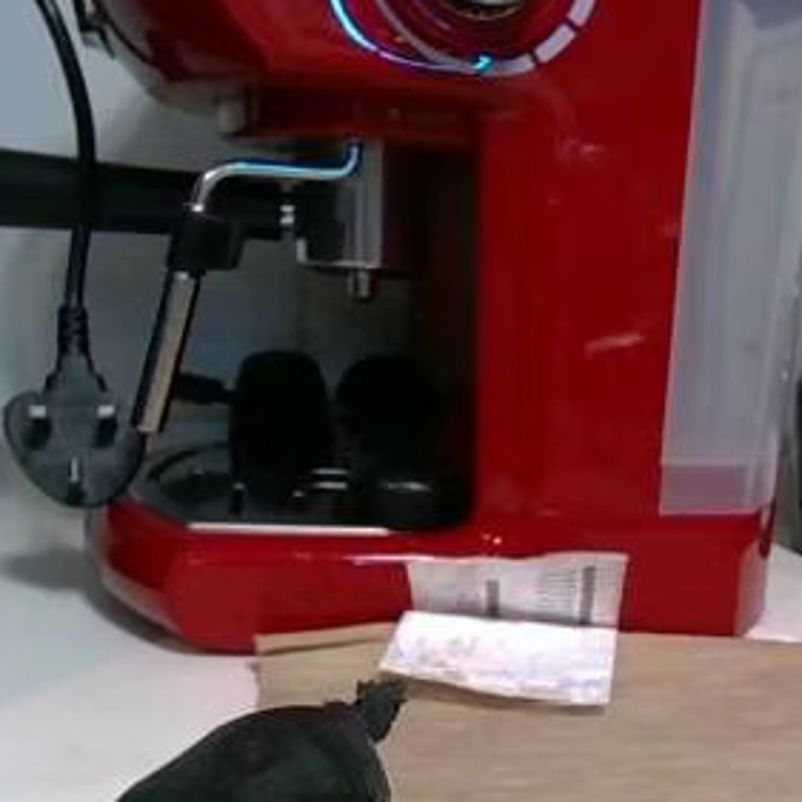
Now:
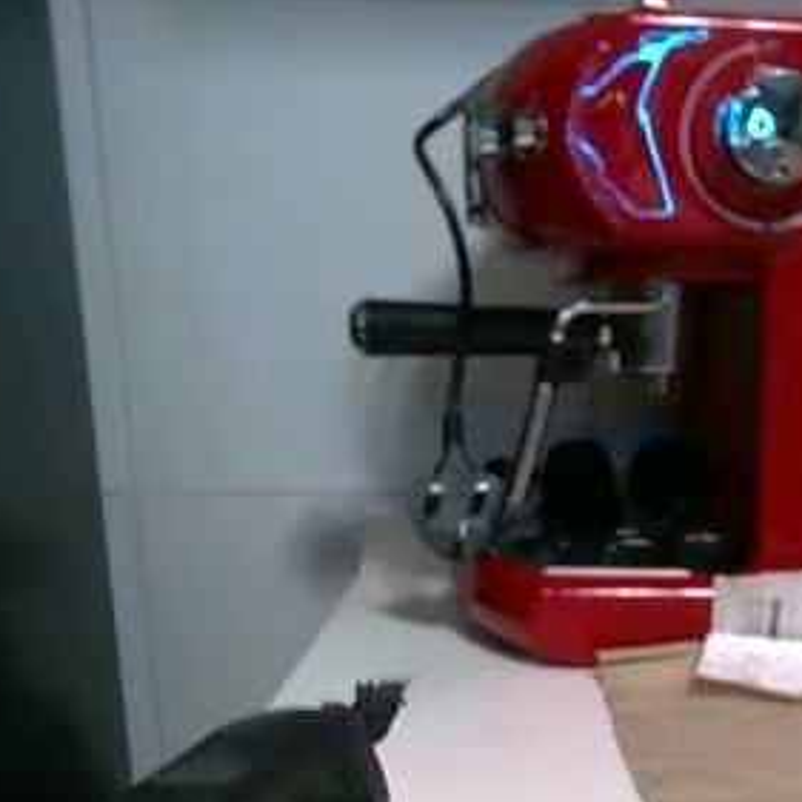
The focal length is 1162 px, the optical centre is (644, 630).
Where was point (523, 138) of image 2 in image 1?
out of view
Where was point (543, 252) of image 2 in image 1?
[192, 92]
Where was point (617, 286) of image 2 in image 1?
[300, 147]
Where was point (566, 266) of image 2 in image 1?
[228, 115]
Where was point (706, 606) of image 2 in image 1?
[403, 576]
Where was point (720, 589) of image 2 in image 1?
[423, 553]
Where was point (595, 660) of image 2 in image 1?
[252, 648]
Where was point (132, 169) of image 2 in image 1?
out of view
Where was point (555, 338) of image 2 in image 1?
[193, 209]
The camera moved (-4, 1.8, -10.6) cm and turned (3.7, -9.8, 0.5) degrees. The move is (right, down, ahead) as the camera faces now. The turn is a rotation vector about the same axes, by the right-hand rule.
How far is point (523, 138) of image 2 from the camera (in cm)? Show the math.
In image 1: out of view, so can't triangulate
Depth by eye: about 47.7 cm
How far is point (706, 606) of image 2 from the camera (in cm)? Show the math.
In image 1: (403, 576)
Lens distortion: small
Without the rotation = (403, 576) rotated by (-3.7, 9.8, -0.5) degrees = (605, 653)
Parallax in x = 605 - 706 = -101 px
Pixels from centre = 605 - 644 = -39 px
Depth = (focal length * move right - pixels from centre * move ahead) / parallax = (1162 * (-4) - (-39) * (-10.6)) / (-101) = (-4648 - 413.4) / (-101) = -5061.4 / (-101) = 50.1 cm
